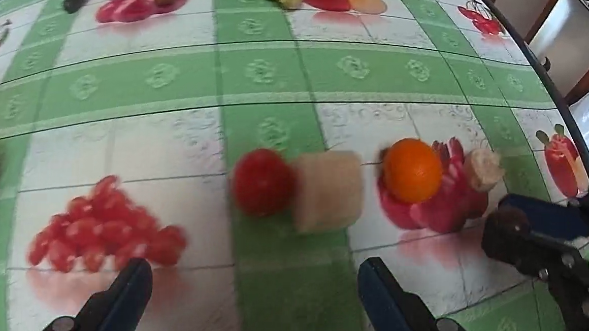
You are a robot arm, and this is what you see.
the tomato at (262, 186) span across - 3 centimetres
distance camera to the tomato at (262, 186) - 14 centimetres
